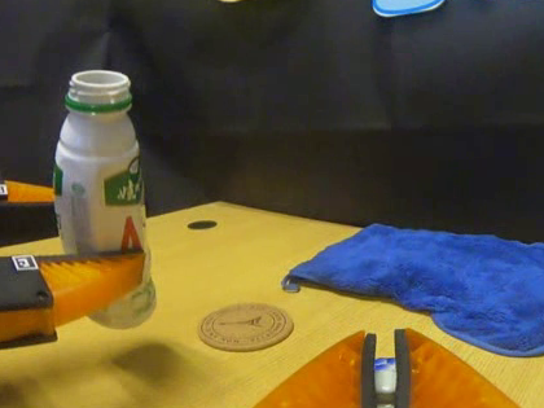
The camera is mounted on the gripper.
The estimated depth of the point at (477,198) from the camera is 504 mm.
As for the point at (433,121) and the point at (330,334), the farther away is the point at (433,121).
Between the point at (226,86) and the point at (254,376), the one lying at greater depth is the point at (226,86).
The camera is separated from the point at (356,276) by 428 mm.
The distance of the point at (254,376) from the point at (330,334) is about 88 mm.
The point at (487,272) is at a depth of 372 mm.
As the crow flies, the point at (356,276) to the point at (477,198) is 222 mm.
